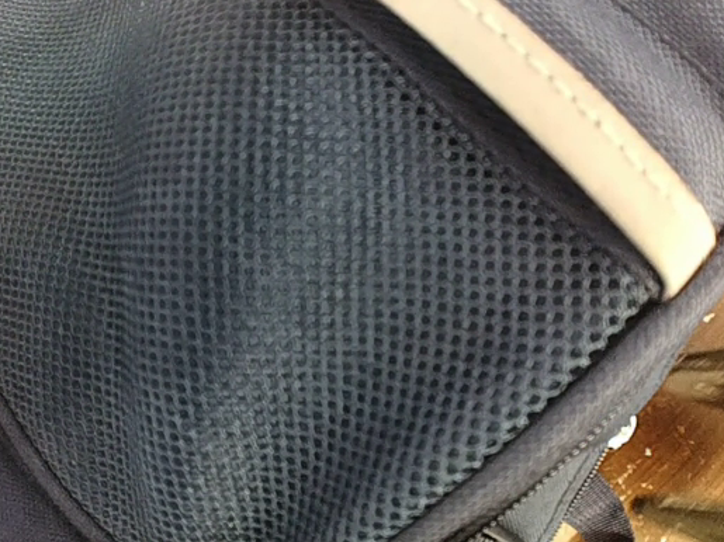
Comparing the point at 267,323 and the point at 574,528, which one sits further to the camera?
the point at 574,528

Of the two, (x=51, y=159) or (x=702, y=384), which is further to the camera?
(x=702, y=384)

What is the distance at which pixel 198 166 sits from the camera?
57 millimetres

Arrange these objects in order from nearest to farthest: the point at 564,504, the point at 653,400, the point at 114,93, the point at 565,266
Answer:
the point at 565,266 < the point at 114,93 < the point at 564,504 < the point at 653,400

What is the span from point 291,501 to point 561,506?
0.10 metres

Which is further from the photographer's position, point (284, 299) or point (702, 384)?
point (702, 384)

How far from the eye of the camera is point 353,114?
0.05 metres

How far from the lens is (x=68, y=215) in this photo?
65 millimetres

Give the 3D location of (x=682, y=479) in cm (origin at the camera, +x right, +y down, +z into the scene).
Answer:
(14.8, 9.5, 16.8)

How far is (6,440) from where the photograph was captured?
0.06 m

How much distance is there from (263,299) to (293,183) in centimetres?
1.4

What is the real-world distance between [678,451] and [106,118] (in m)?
0.24

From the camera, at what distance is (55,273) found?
64 millimetres

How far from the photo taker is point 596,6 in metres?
0.05

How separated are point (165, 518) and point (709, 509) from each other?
13.9cm

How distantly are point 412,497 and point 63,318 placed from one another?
2.25 inches

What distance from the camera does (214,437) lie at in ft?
0.19

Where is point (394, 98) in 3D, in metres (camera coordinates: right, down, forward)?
(0.004, -0.020, 0.052)

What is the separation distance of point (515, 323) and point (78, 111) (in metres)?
0.07

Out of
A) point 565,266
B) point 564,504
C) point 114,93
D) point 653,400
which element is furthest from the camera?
point 653,400

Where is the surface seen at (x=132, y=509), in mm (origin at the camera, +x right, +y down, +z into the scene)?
(-35, 35, 59)

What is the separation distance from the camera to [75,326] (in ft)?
0.21

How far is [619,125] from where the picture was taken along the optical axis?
4.3 centimetres
